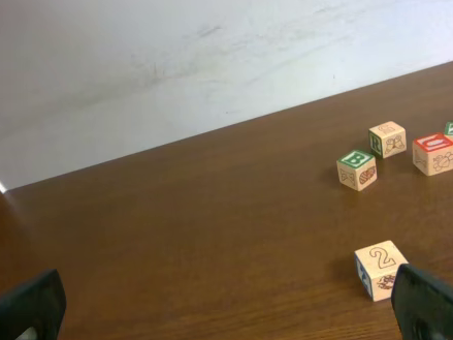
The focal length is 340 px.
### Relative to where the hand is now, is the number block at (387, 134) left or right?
right

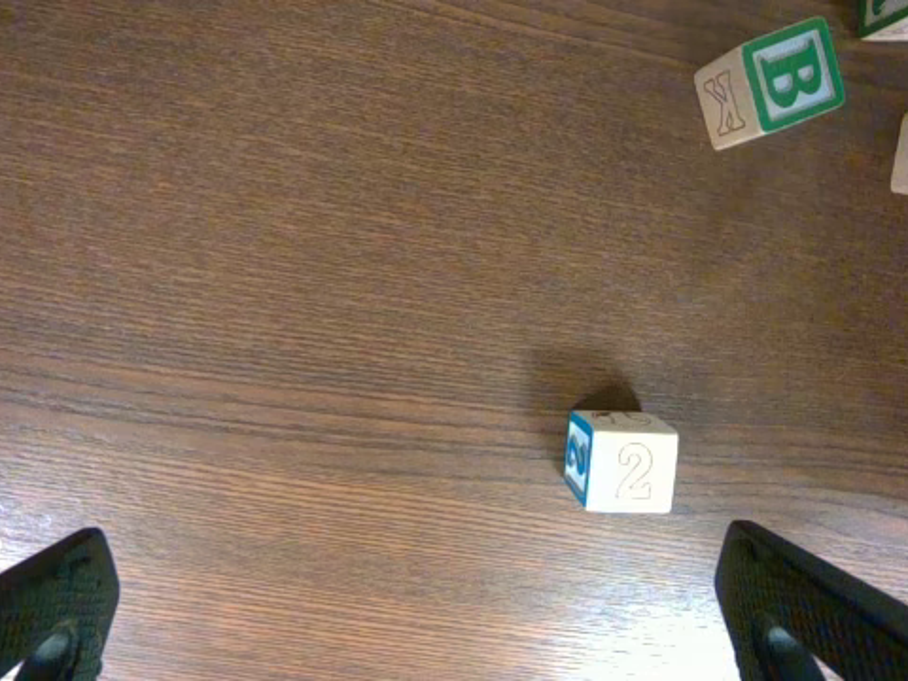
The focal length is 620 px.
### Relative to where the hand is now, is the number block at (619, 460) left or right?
right

